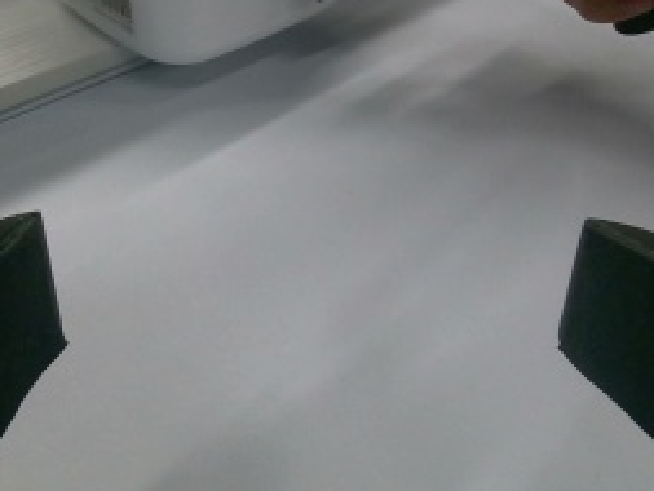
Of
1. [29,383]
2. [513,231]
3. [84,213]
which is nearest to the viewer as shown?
[29,383]

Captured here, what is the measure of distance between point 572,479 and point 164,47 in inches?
7.81

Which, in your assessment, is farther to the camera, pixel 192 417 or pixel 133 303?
pixel 133 303

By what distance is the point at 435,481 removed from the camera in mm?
145

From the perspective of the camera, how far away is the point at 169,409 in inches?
5.76

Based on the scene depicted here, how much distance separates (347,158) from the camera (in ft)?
0.75

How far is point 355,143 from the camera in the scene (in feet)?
0.77

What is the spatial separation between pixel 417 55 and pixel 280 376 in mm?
195

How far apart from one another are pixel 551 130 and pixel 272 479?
199 mm

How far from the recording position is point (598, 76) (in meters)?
0.30

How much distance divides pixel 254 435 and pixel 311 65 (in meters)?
0.18

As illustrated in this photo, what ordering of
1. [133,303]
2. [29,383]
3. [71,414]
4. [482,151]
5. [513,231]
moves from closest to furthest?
[29,383], [71,414], [133,303], [513,231], [482,151]

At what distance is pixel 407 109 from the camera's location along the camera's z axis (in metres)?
0.26

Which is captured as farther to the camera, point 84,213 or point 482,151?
point 482,151

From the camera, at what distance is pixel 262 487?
137 mm

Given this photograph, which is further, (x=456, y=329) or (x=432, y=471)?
(x=456, y=329)

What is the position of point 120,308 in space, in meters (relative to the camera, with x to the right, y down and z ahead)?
(-0.063, 0.019, 0.165)

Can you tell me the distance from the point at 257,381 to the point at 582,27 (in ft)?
0.95

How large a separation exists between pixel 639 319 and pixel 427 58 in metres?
0.23

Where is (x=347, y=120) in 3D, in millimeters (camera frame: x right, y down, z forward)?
(8, -54, 244)

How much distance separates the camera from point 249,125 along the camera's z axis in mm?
233

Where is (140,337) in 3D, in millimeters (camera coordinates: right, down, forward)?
(-55, 27, 160)

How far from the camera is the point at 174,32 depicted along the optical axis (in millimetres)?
211
